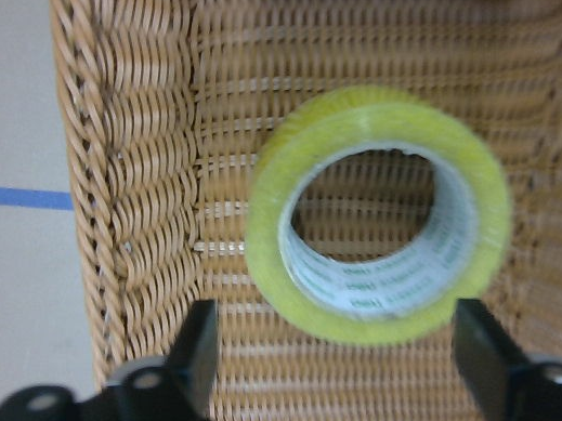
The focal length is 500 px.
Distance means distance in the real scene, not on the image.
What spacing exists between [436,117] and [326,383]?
0.167 m

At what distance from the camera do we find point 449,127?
19.0 centimetres

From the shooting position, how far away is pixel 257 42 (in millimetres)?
227

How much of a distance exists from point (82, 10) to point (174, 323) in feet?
0.471

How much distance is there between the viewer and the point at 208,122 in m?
0.236

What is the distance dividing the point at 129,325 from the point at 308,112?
117 millimetres

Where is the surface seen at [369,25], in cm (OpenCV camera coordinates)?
(4.0, -8.4, 22.5)

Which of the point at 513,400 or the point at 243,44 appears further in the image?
the point at 243,44

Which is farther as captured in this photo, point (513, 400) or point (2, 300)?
point (2, 300)

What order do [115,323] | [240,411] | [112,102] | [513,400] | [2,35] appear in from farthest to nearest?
1. [240,411]
2. [2,35]
3. [115,323]
4. [112,102]
5. [513,400]

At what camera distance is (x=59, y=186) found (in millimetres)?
258

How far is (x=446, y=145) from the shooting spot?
0.192 m

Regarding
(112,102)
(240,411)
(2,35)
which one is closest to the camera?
(112,102)

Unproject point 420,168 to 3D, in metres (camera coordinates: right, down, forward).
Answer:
(0.069, -0.021, 0.247)

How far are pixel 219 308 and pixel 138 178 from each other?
3.62 inches

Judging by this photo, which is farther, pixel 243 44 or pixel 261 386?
pixel 261 386

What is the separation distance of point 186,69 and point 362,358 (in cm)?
17.9

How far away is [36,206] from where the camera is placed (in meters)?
0.261

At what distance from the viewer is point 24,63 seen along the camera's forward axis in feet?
0.785

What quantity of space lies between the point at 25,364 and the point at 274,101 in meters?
0.208

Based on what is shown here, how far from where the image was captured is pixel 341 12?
0.224 meters

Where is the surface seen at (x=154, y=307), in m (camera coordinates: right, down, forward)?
(-0.057, 0.044, 0.229)

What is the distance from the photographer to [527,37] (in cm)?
22.6
